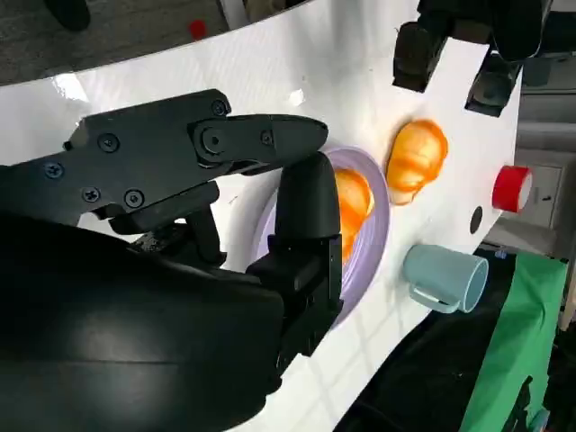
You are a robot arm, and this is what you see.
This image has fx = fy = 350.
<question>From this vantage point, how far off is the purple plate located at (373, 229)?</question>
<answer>40.7 centimeters</answer>
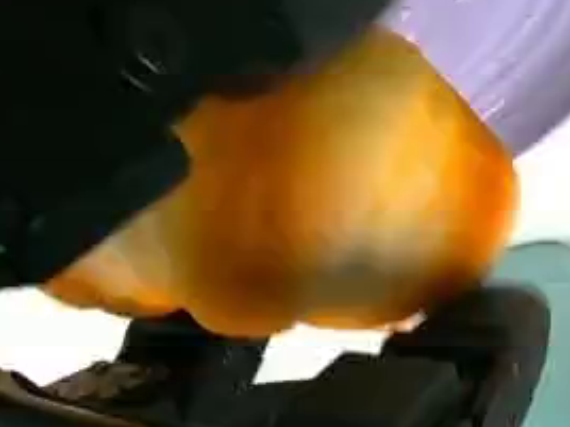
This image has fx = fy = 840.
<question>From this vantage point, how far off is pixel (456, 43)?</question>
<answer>24.2 centimeters</answer>
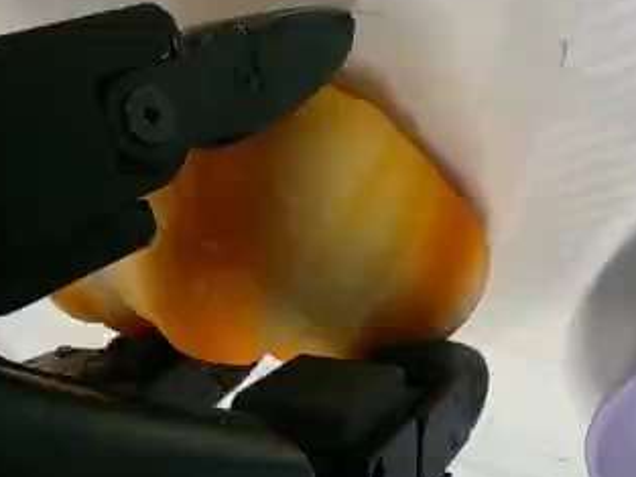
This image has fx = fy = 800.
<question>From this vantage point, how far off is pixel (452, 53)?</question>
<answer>14.1 centimeters</answer>
